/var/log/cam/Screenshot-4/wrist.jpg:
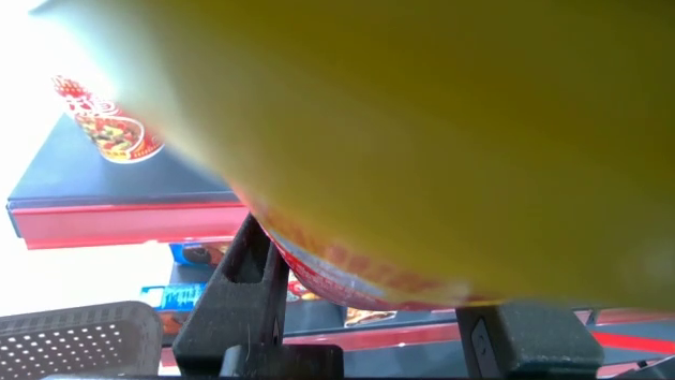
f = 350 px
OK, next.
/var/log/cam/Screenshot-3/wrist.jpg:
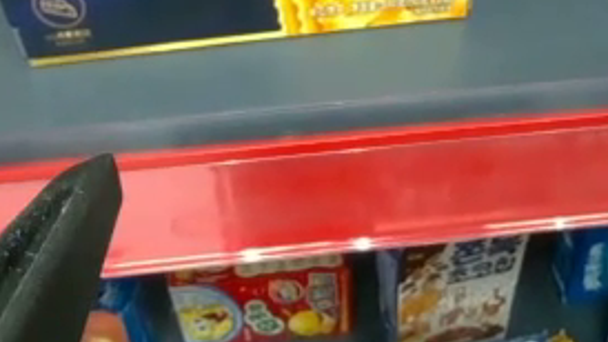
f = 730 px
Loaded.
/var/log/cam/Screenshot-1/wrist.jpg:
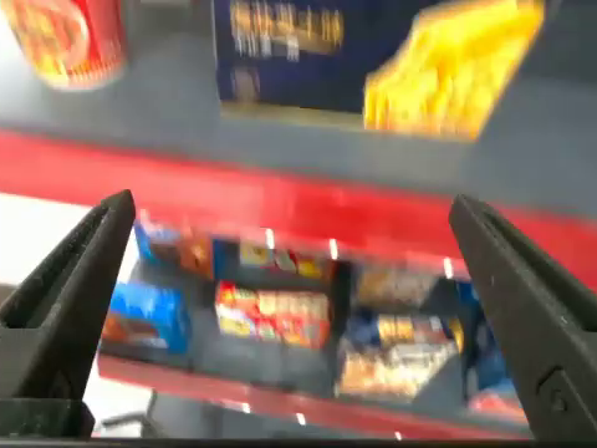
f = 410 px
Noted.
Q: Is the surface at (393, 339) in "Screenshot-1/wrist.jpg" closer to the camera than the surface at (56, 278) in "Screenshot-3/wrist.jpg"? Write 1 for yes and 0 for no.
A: 0
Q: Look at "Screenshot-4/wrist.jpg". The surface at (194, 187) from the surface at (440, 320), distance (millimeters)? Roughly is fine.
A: 561 millimetres
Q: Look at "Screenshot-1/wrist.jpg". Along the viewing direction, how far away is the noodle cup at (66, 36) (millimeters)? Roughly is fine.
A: 229 millimetres
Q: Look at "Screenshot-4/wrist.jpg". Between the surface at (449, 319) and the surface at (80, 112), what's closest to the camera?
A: The surface at (80, 112)
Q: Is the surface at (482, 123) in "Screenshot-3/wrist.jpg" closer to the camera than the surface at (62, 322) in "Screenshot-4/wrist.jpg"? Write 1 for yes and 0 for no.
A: 1
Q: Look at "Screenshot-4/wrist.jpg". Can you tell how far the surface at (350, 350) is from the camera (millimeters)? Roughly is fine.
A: 667 millimetres
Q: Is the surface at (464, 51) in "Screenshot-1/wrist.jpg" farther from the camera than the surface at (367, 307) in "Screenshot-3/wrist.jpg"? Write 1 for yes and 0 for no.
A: 0
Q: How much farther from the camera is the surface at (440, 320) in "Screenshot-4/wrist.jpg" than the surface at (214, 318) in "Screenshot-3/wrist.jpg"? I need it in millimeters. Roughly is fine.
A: 92 millimetres
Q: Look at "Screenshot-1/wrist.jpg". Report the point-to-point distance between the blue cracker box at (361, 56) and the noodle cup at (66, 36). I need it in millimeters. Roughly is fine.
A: 173 millimetres
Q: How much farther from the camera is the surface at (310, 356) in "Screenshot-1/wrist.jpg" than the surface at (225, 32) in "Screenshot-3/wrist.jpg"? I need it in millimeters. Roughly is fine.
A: 305 millimetres
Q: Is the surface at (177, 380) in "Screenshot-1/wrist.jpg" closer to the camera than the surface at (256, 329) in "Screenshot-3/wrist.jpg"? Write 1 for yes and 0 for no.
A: 1
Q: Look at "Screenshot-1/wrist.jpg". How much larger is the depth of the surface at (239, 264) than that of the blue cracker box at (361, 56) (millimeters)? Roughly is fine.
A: 404 millimetres
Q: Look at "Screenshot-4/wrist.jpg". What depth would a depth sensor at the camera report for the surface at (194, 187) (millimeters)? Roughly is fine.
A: 329 millimetres
